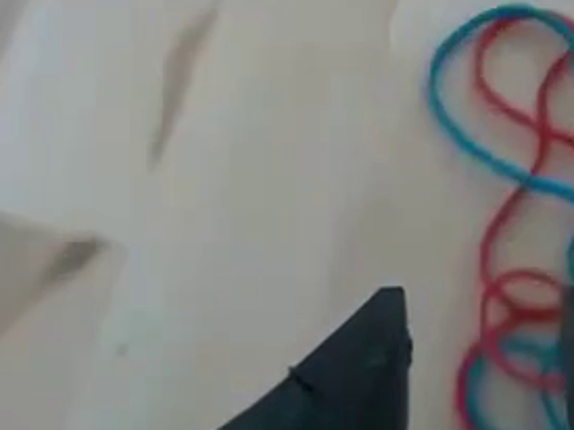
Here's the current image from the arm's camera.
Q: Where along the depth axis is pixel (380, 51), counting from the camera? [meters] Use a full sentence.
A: The z-distance from the camera to pixel (380, 51) is 0.174 m.
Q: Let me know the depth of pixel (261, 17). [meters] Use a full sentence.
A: Along the camera's viewing axis, pixel (261, 17) is 0.179 m out.
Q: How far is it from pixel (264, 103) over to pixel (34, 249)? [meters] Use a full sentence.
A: Between pixel (264, 103) and pixel (34, 249), the distance is 0.060 m.
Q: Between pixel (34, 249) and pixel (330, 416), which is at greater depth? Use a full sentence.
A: Of pixel (34, 249) and pixel (330, 416), the more remote from the camera is pixel (34, 249).
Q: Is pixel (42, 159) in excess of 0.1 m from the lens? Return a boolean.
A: True
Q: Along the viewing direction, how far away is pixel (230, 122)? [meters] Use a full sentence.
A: The depth at pixel (230, 122) is 0.168 m.
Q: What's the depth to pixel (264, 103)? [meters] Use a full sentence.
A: In camera coordinates, pixel (264, 103) has a depth of 0.170 m.
